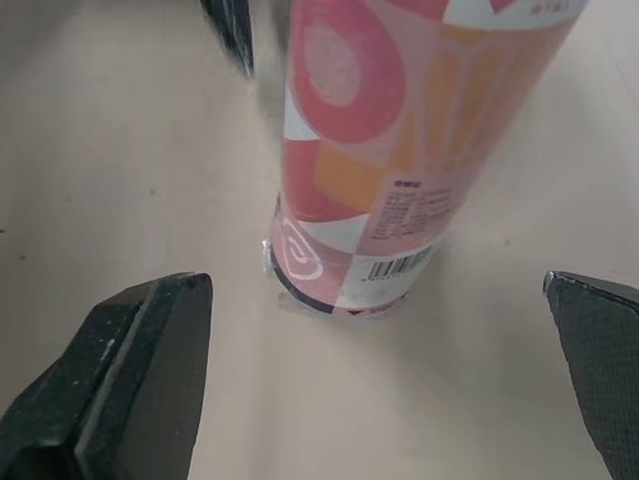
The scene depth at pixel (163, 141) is 22.1 cm.
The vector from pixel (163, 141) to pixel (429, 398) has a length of 15.3 cm.
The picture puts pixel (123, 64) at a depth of 24.0 cm.
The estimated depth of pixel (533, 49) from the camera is 9.5 cm.
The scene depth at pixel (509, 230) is 22.4 cm.
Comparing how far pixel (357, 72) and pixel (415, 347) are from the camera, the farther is pixel (415, 347).
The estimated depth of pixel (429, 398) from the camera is 18.0 cm.
